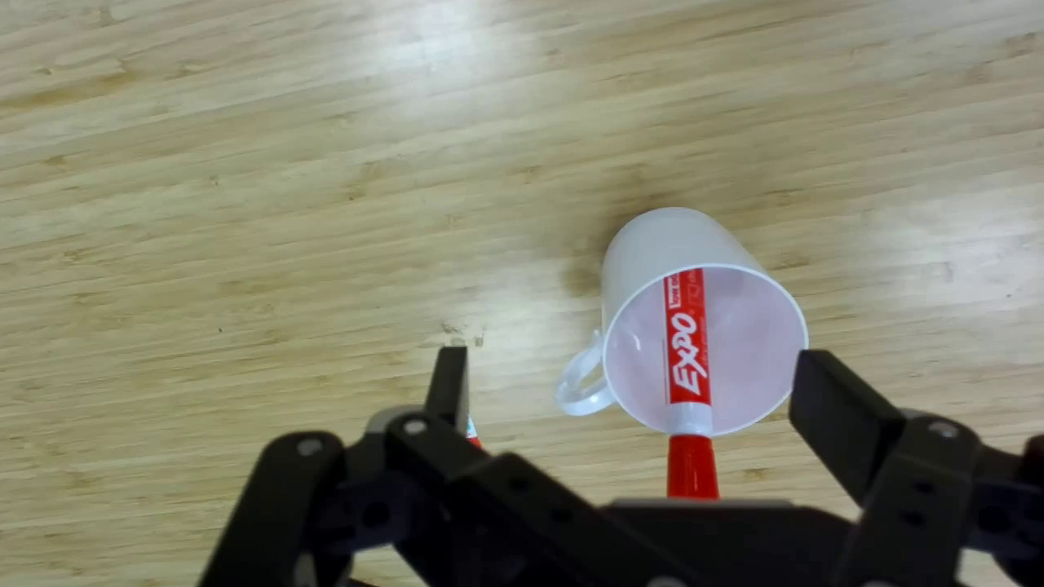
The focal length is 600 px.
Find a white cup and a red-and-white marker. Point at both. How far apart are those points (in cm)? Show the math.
White cup: pixel (672, 241), depth ~ 23.6 cm
Red-and-white marker: pixel (690, 453), depth ~ 21.5 cm
Offset across the image ~ 7.8 cm
Depth offset = 23.6 - 21.5 = 2.1 cm
Total distance = sqrt(offset across the image**2 + depth offset**2) = sqrt(7.8**2 + 2.1**2) = 8.1 cm
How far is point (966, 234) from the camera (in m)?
0.275
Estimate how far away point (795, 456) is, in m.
0.336
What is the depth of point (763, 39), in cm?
24.9
